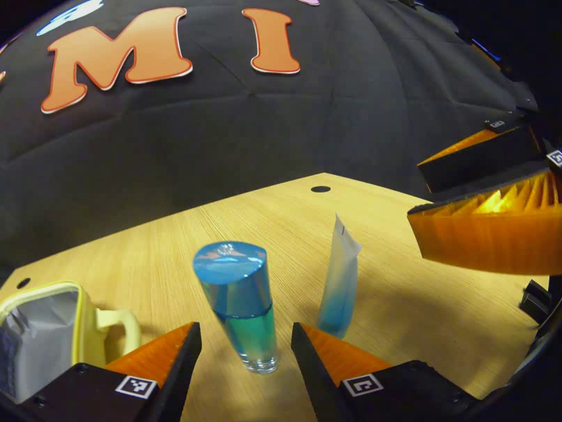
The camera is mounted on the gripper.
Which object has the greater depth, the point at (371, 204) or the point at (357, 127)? point at (357, 127)
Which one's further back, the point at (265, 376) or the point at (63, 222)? point at (63, 222)
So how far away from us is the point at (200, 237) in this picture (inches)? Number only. 16.3
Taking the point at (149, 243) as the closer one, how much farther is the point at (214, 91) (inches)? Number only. 3.3
